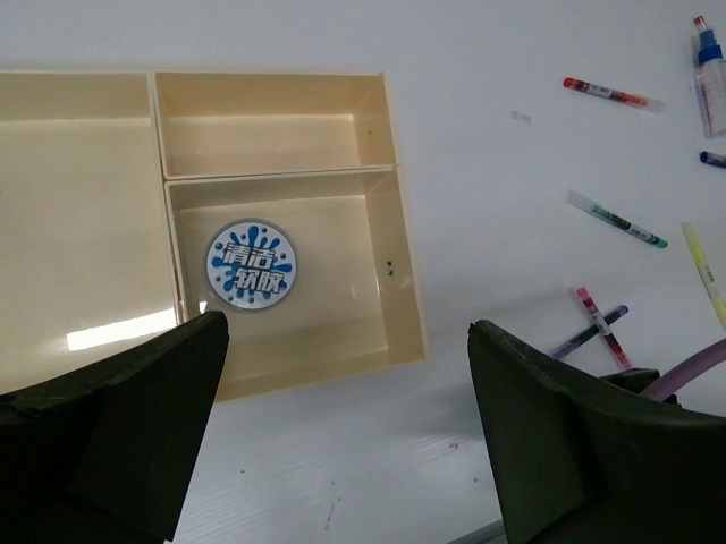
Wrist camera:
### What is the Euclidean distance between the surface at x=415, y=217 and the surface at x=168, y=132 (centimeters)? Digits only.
22.2

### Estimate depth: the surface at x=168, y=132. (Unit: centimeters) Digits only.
35.1

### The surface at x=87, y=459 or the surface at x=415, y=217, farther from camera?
surface at x=415, y=217

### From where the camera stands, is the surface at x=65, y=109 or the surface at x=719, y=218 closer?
surface at x=65, y=109

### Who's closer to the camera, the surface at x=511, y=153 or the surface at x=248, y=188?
surface at x=248, y=188

